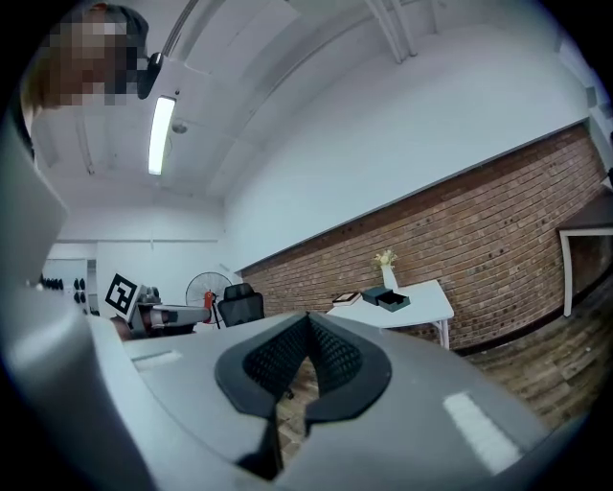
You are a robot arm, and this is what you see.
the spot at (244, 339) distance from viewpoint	62 mm
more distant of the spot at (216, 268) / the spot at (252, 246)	the spot at (216, 268)
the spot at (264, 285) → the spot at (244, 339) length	2396 mm
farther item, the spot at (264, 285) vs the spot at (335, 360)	the spot at (264, 285)
